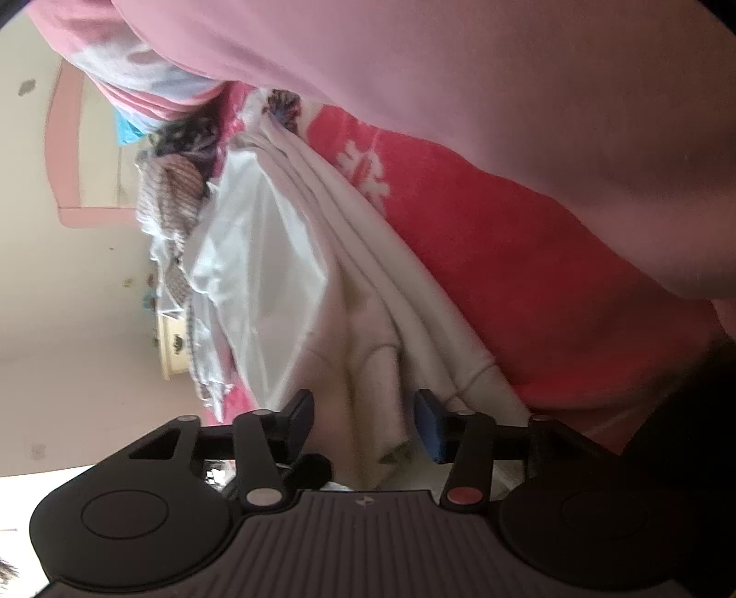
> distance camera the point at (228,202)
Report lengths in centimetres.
approximately 38.7 centimetres
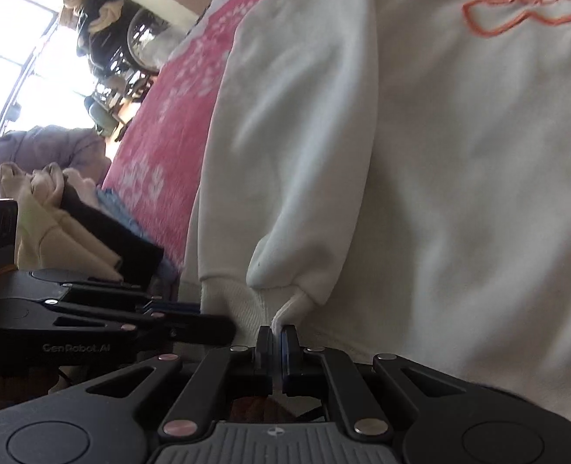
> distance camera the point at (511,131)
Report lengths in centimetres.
approximately 13.7 centimetres
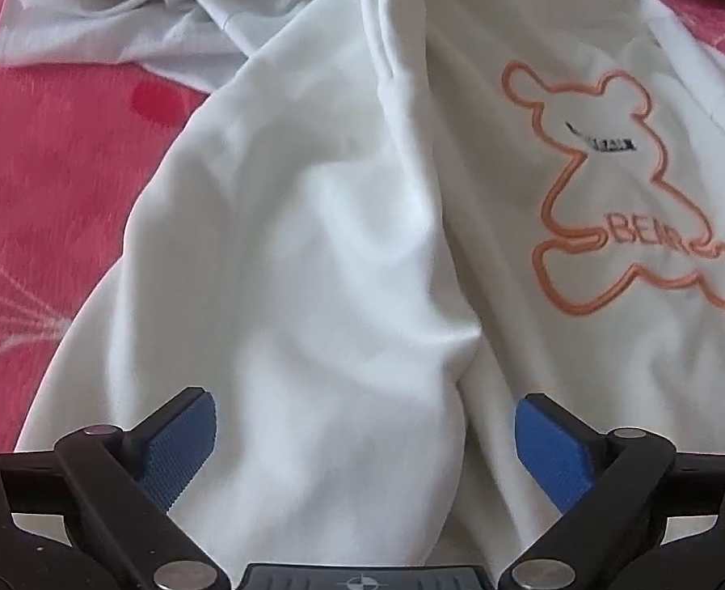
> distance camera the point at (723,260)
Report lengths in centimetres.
approximately 27.8 centimetres
